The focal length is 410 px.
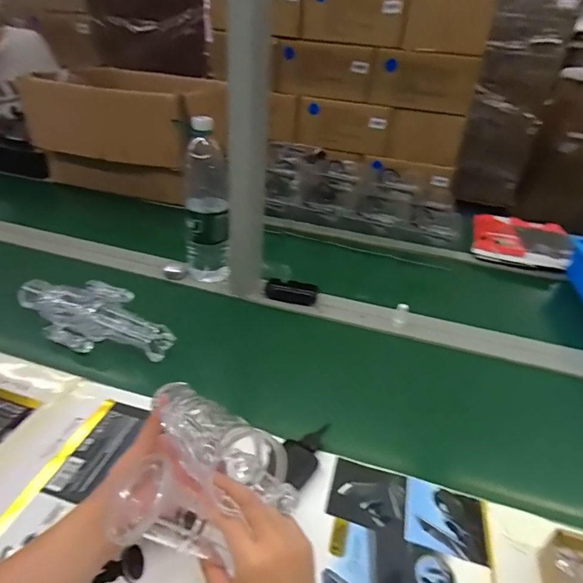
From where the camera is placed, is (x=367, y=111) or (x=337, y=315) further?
(x=367, y=111)

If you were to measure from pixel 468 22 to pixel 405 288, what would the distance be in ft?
3.473

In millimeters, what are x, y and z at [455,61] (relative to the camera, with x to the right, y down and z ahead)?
(623, -871, 1543)

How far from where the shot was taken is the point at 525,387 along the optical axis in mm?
779

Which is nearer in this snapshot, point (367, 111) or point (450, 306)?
point (450, 306)

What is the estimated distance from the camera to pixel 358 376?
865 millimetres

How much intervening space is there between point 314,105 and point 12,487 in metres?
1.711

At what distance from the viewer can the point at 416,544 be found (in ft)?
1.475

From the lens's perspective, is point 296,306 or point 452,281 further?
point 452,281

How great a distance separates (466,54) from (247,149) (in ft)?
4.183

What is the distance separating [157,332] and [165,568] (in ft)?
1.131

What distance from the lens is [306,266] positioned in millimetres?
1098

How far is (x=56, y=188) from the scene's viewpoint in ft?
4.588

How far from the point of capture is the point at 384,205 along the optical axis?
1.155m

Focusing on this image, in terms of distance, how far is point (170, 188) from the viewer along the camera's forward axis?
118.9cm

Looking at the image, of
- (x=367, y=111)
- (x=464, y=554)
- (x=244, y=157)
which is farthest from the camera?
(x=367, y=111)

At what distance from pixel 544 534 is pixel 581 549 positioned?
0.048 m

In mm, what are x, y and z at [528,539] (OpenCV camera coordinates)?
(268, 280, 460)

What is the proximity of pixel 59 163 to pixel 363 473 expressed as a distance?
4.180ft

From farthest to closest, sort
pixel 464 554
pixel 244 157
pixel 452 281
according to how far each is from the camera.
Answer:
pixel 452 281, pixel 244 157, pixel 464 554

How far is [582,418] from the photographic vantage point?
739 millimetres

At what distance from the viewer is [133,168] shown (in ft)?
3.855

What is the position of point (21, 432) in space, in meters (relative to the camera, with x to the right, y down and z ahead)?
(-0.347, 0.181, 0.523)
